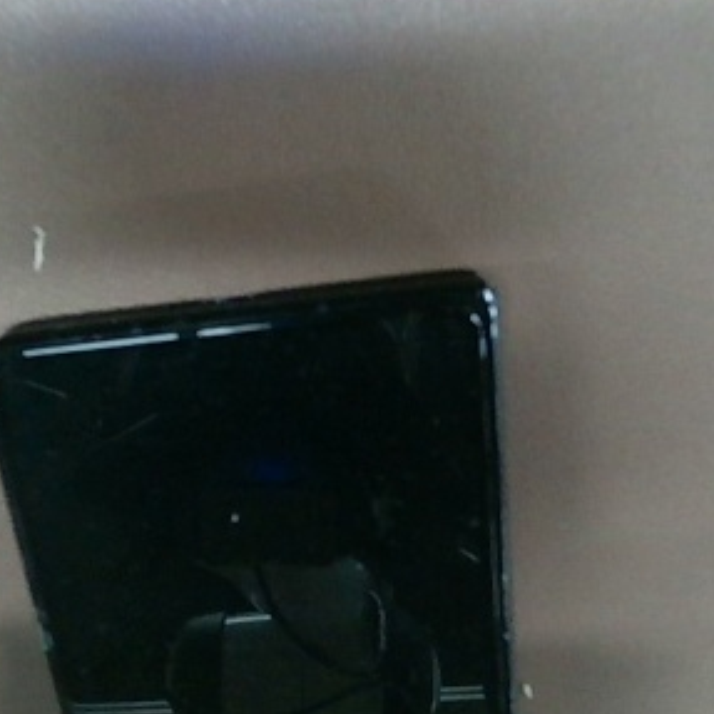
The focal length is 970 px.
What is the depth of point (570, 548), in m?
0.152
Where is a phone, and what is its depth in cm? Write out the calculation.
Position in the image: (257, 488)
Endpoints: (51, 671), (509, 651)
Size in pixels = √((509 - 51)² + (671 - 651)²) = 458 px
True size ≈ 6.9 cm
Depth = focal length · true size / size in pixels = 970 · 6.9 / 458 = 14.6 cm
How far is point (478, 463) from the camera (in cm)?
13.4
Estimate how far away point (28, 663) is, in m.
0.156
